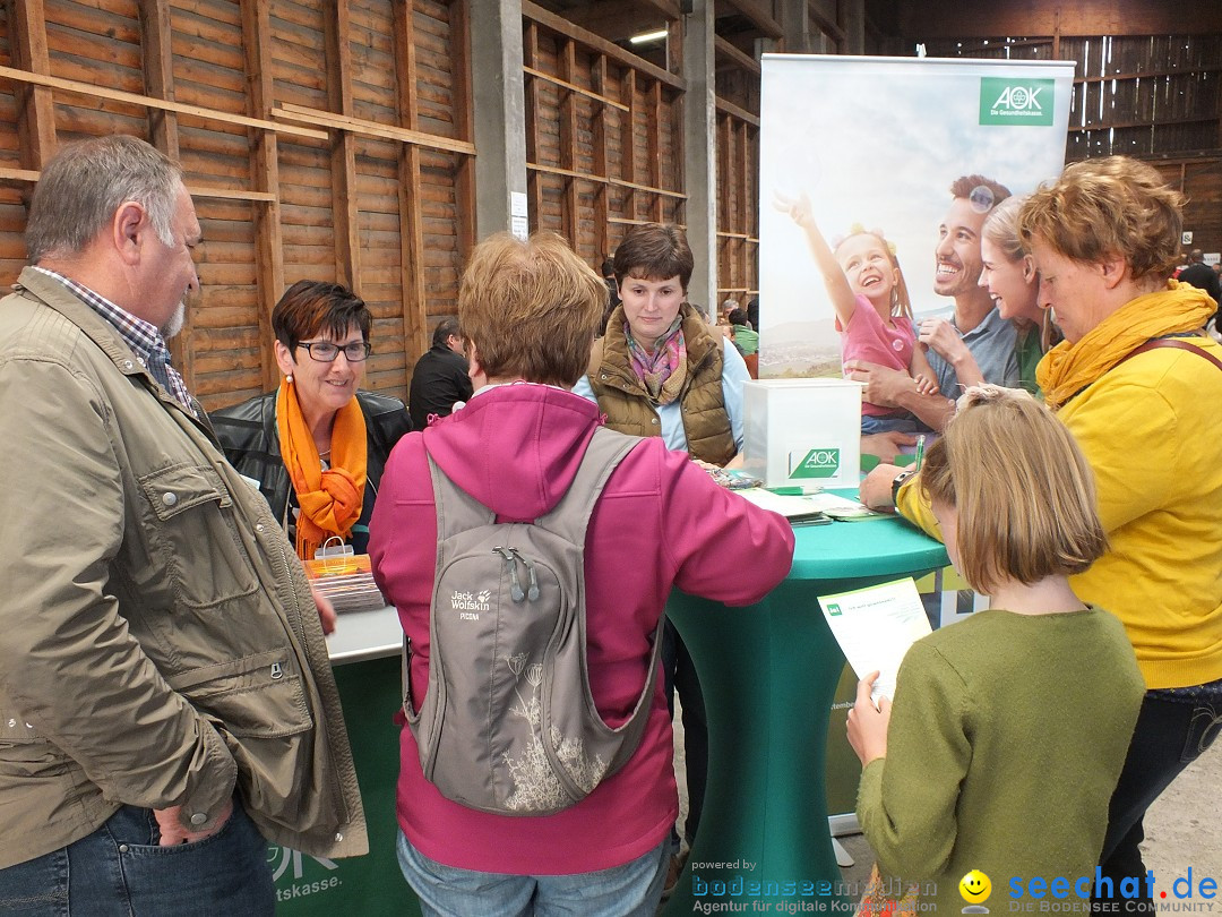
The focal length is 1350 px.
depth reading for the gray backpack at (x=517, y=654)	160 cm
viewer distance to the orange scarf at (x=319, y=485)	243 cm
depth order the woman's eyeglasses at (x=335, y=349) vs pixel (x=1204, y=623) - farther	the woman's eyeglasses at (x=335, y=349)
distance from pixel (x=1027, y=455) to the woman's eyeglasses at (x=335, y=349)	133 cm
closer to viewer pixel (x=1027, y=455) vs pixel (x=919, y=80)	pixel (x=1027, y=455)
est. distance the gray backpack at (x=517, y=654) to the orange scarf at (x=319, y=485)	94 cm
